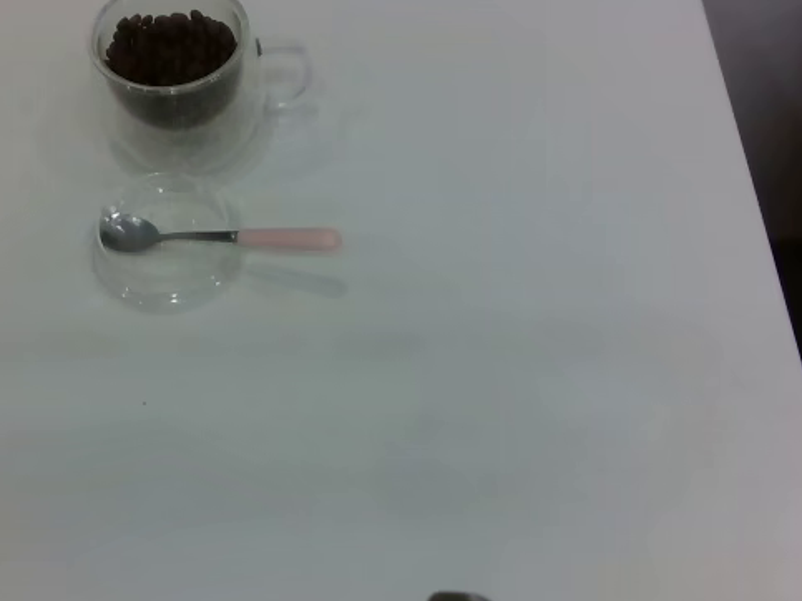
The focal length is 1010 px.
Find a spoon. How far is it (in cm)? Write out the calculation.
Location: (122, 233)
Endpoints: (98, 232), (339, 232)
Size in pixels = 339 - 98 = 241 px
Real size: about 13.7 cm
Distance = focal length * real size / size in pixels = 1010 * 13.7 / 241 = 57.4 cm
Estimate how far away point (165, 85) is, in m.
0.559
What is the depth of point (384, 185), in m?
0.594
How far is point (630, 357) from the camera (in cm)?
53.1
